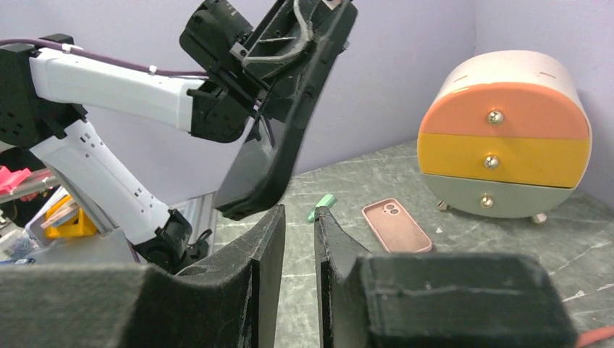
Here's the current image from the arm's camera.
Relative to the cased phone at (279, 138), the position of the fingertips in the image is lower.
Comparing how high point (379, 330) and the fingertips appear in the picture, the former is lower.
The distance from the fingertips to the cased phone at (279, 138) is 4 cm.
